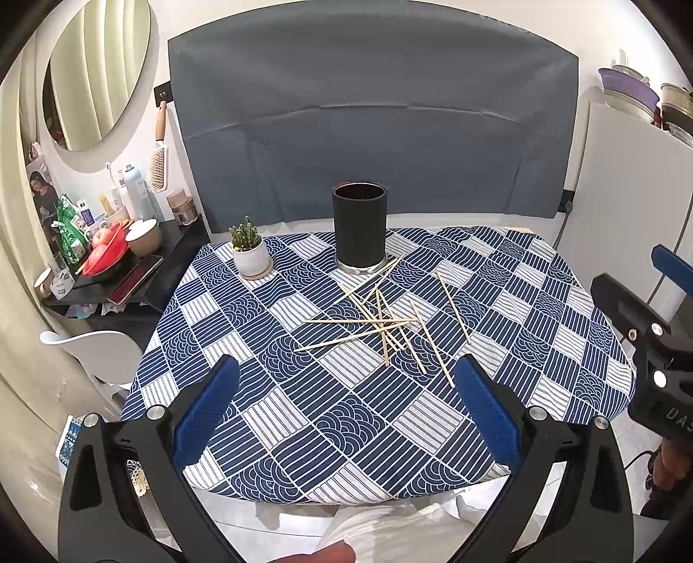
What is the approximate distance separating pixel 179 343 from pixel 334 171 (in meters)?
0.54

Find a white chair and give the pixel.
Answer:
[95,351]

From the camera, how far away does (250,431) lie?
1.011 ft

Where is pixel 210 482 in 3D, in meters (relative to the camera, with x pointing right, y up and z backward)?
(-0.176, -0.261, -0.242)

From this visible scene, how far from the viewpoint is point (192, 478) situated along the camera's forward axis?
0.24 m

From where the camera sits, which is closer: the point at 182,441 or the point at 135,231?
the point at 182,441

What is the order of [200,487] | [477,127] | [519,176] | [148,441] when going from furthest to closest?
[519,176], [477,127], [200,487], [148,441]

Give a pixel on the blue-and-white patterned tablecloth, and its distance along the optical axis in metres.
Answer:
[302, 416], 0.328 metres

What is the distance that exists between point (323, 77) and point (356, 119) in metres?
0.14

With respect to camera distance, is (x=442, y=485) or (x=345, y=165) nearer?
(x=442, y=485)

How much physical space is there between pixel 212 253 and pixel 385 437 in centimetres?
60.7

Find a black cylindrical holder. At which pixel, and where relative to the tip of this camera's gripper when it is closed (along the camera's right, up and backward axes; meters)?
(359, 232), offset (0.026, 0.129, -0.367)

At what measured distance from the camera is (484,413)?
0.261 feet

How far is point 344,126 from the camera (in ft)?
1.85

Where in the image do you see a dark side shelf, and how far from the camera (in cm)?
[160,286], 50.6 cm

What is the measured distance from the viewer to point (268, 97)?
503mm

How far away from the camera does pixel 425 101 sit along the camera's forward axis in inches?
20.43

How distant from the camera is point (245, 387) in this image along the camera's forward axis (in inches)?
14.25

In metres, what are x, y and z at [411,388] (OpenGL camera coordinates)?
(0.094, -0.151, -0.353)

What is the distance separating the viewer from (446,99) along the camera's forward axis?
512mm

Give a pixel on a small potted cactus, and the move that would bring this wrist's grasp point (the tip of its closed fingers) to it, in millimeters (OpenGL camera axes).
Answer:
(249, 251), offset (-192, 96, -379)

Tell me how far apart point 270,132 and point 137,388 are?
62.9cm
